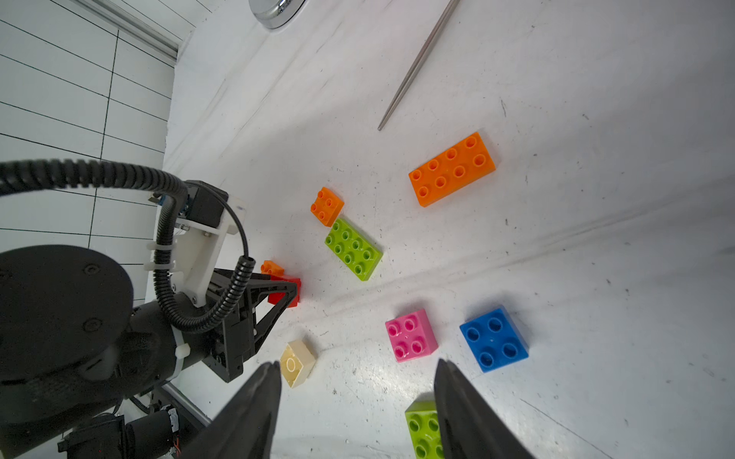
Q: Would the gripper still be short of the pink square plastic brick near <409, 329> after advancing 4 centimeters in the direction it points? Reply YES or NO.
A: YES.
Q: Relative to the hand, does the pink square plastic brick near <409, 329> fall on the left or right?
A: I'd say right.
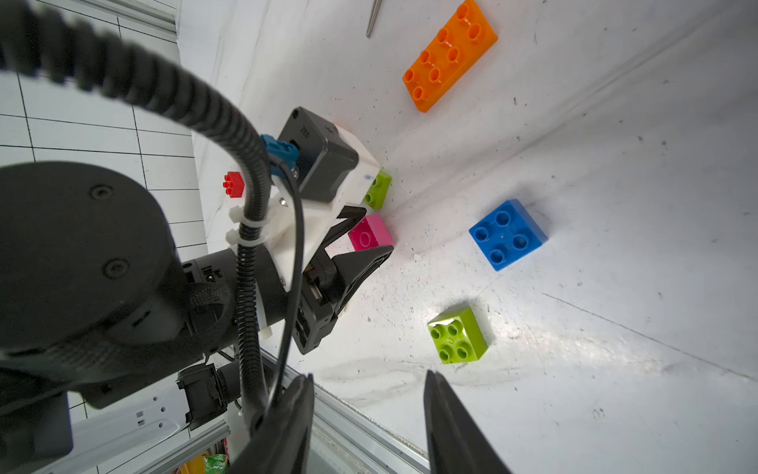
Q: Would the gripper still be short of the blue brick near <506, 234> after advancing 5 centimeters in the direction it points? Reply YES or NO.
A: YES.
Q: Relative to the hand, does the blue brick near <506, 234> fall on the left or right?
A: I'd say right.
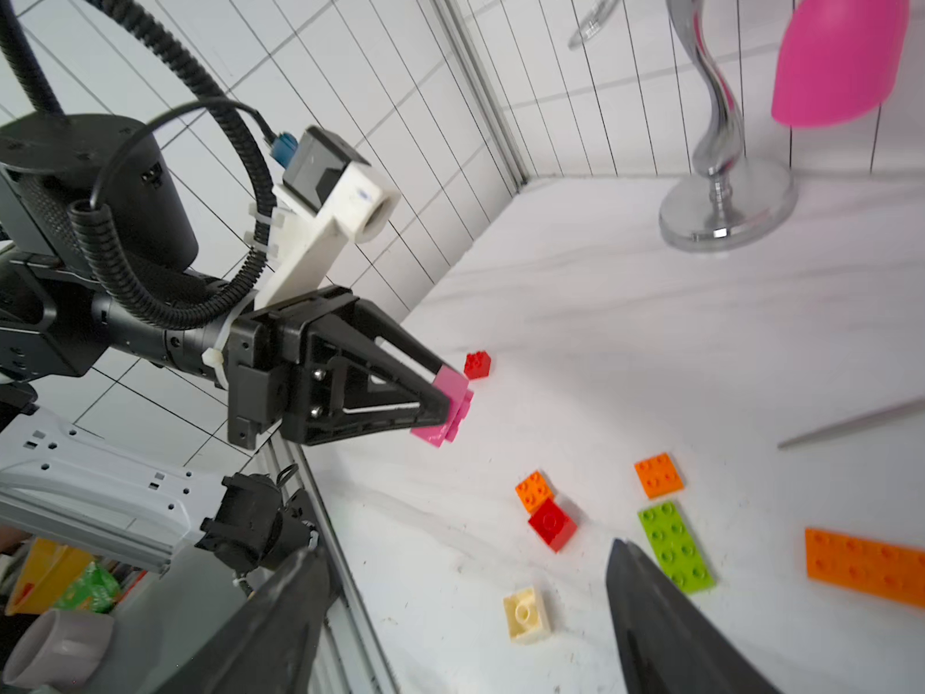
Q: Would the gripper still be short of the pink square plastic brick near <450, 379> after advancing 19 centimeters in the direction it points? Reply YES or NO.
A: NO.
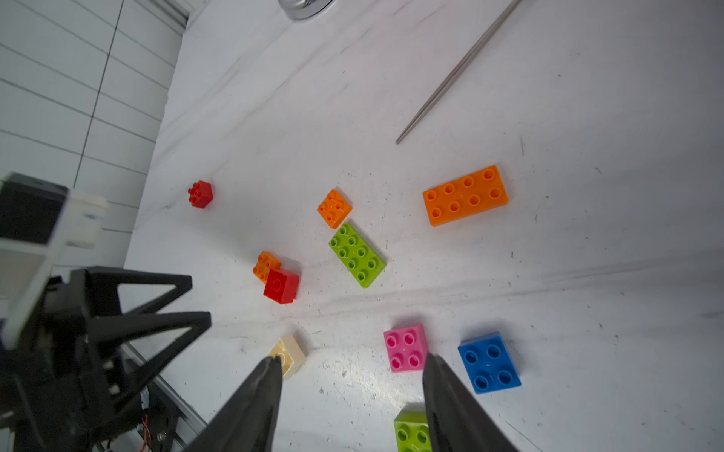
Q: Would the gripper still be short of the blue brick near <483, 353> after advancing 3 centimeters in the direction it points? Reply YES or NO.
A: YES.
